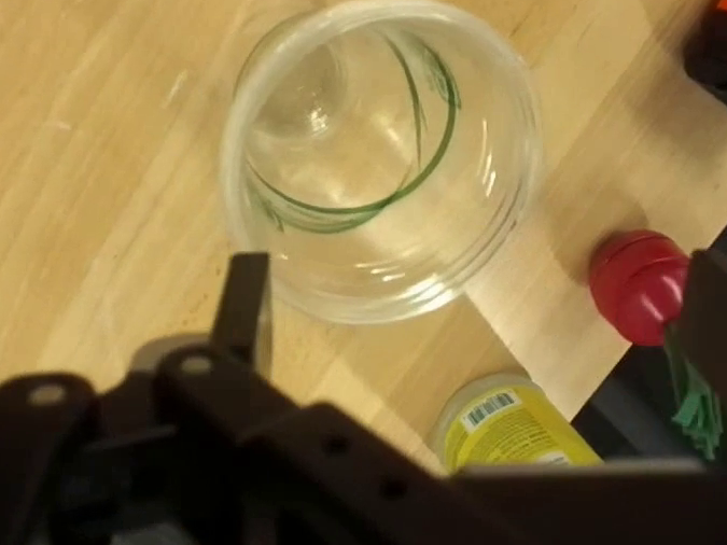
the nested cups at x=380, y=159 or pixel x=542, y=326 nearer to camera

Between the nested cups at x=380, y=159 and pixel x=542, y=326, the one more in the foreground is the nested cups at x=380, y=159.

